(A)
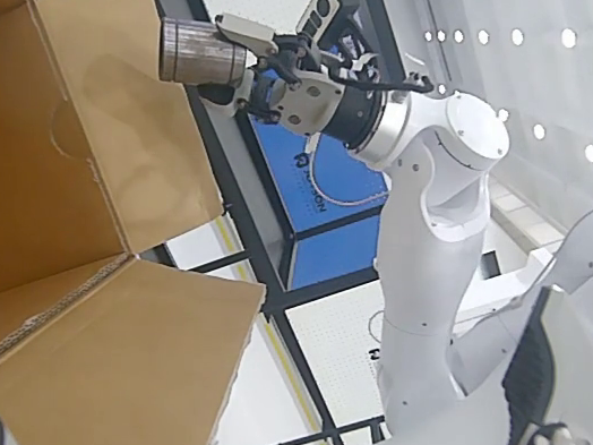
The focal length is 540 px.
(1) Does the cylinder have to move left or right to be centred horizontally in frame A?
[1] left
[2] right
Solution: [2]
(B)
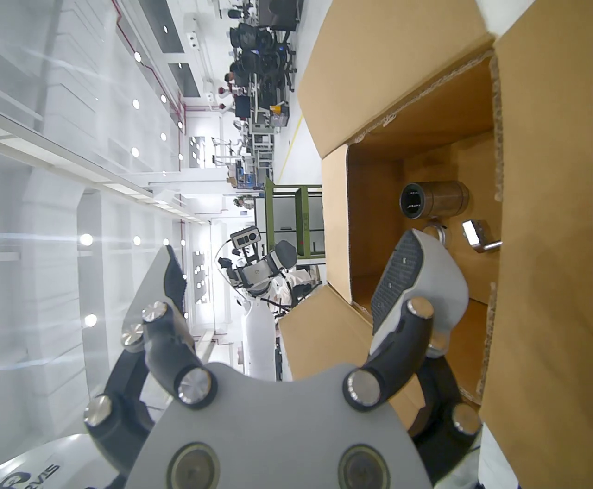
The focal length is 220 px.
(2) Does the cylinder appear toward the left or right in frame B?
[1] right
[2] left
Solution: [1]
